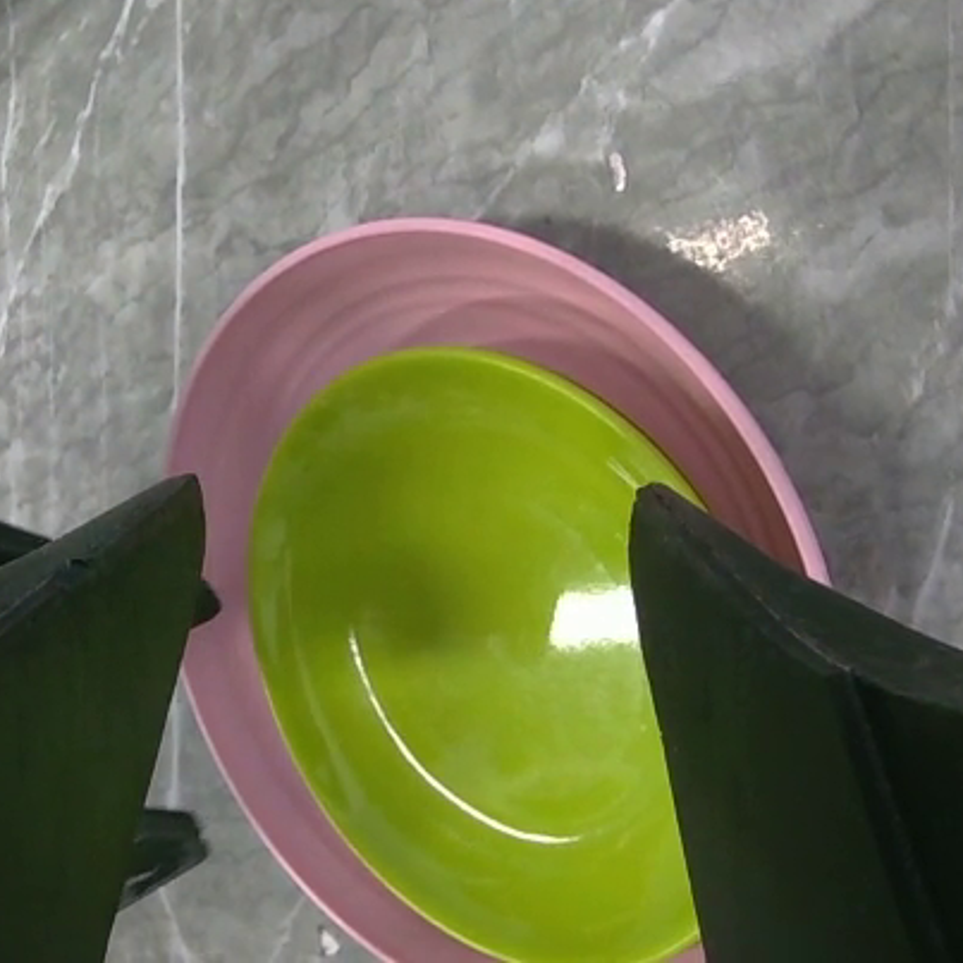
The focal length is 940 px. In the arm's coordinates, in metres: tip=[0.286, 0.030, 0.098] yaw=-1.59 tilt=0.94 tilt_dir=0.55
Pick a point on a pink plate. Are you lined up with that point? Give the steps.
Pink plate: pixel (381, 287)
Spot straight below the gripper: (591, 444)
Offset right in the image ~ -0.070 m
Offset up in the image ~ 0.032 m
Image right, in the arm's axes = (cos(yaw), sin(yaw)) = (cos(-1.59), sin(-1.59)) = (-0.019, -1.000)
Image up, in the arm's axes = (-sin(yaw), cos(yaw)) = (1.000, -0.019)
Move = offset right * image right + offset up * image up = -0.070 * (-0.019, -1.000) + 0.032 * (1.000, -0.019) = (0.033, 0.069) m
Goal = tip + move = (0.286, 0.030) + (0.033, 0.069) = (0.319, 0.099) m
Length of the move = sqrt(0.033**2 + 0.069**2) = 0.076 m
Lined up (within 0.02 m)? 0.076 >= 0.02, so no
